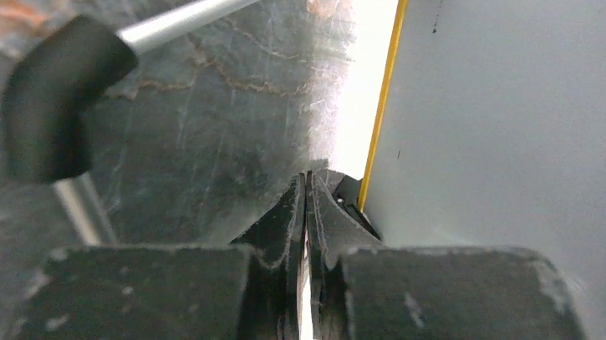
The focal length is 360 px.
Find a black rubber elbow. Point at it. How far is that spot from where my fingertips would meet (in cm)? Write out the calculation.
Where the fingertips would meet: at (306, 181), depth ≈ 15.0 cm
Black rubber elbow: at (81, 59), depth ≈ 5.2 cm
Forward = object depth - fingertip depth = 5.2 - 15.0 = -9.8 cm
Right of the fingertips ≈ -3.2 cm
Down from the fingertips ≈ -2.9 cm
Straight-line distance = √(forward² + right² + down²) = √((-9.8)² + (-3.2)² + (-2.9)²) = 10.7 cm
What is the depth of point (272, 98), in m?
0.12
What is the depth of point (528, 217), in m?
0.11
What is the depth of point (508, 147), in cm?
11.0
